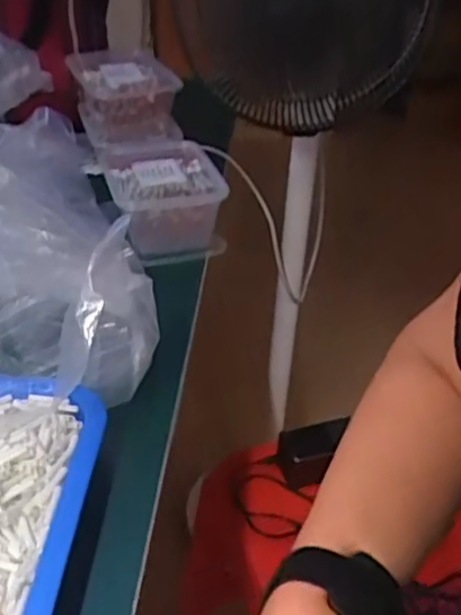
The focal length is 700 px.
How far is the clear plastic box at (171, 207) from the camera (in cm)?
80.5
